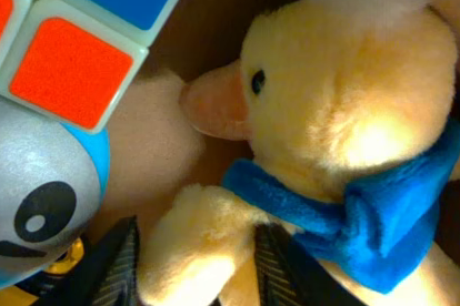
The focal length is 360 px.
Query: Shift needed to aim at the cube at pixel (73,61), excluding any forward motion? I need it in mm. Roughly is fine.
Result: Left 19 mm; up 54 mm
